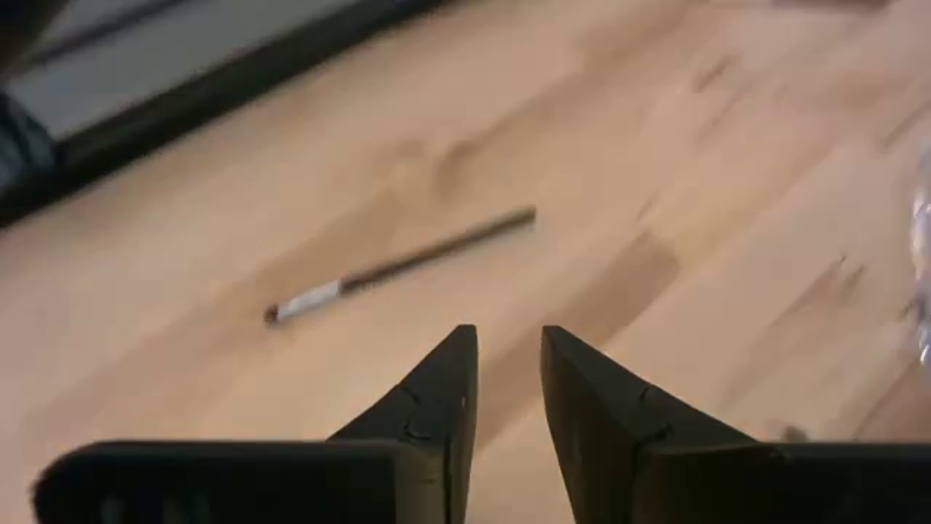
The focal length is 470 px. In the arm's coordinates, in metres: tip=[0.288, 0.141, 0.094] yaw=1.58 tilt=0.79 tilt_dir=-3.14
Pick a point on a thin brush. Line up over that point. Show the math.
Thin brush: pixel (400, 262)
Spot straight below the gripper: (491, 414)
Offset right in the image: about -0.043 m
Offset up in the image: about 0.071 m
Image right, in the arm's axes = (cos(yaw), sin(yaw)) = (cos(1.58), sin(1.58)) = (-0.009, 1.000)
Image up, in the arm's axes = (-sin(yaw), cos(yaw)) = (-1.000, -0.009)
Move = offset right * image right + offset up * image up = -0.043 * (-0.009, 1.000) + 0.071 * (-1.000, -0.009) = (-0.071, -0.044) m
New position = tip + move = (0.288, 0.141) + (-0.071, -0.044) = (0.217, 0.097) m
Distance to move = sqrt((-0.071)^2 + (-0.044)^2) = 0.084 m
Lined up already (within 0.02 m)? 0.084 >= 0.02, so no
